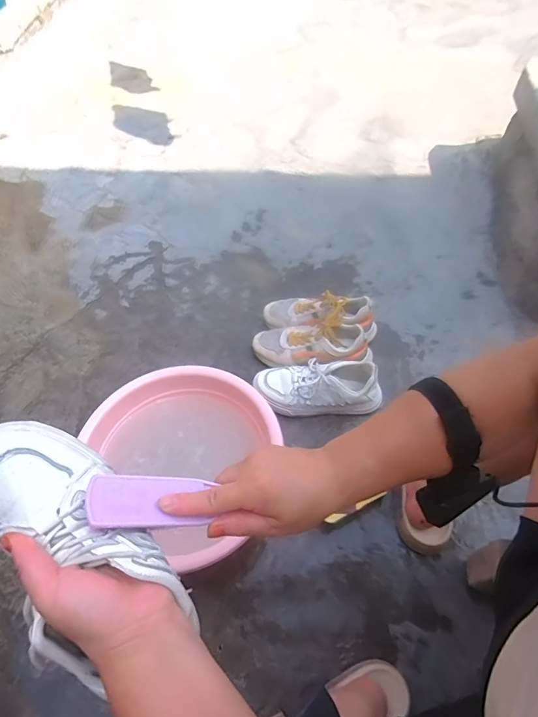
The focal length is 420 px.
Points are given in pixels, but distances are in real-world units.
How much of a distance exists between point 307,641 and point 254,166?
4.270ft

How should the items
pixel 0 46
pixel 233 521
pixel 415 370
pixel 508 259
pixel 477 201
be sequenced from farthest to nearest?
pixel 0 46 > pixel 477 201 > pixel 508 259 > pixel 415 370 > pixel 233 521

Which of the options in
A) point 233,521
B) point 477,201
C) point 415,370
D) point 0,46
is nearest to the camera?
point 233,521

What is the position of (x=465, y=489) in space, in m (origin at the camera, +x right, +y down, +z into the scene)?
(0.182, 0.122, 0.396)

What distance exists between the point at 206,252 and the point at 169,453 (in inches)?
23.10

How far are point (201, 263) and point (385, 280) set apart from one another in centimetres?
48.0

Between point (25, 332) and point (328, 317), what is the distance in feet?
2.484

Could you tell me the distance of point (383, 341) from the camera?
38.58 inches

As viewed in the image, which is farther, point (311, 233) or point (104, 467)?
point (311, 233)

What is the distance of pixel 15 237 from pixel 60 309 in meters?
0.337

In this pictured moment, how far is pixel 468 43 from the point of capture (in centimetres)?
202.8

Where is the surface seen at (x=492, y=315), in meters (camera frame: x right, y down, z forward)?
(0.519, -0.099, 1.013)

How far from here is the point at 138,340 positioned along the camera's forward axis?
995 millimetres

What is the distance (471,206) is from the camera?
1.187 m

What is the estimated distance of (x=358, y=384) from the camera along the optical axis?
2.899ft

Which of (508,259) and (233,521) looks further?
(508,259)

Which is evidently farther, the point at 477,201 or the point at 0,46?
the point at 0,46

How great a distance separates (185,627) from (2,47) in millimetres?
2296

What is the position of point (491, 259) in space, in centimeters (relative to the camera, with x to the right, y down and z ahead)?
(54.7, -24.1, 107.6)

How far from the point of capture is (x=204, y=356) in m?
0.962

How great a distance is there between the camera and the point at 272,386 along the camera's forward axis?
0.852 meters

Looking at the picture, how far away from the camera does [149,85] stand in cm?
175.3

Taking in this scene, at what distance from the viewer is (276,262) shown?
113.6 centimetres
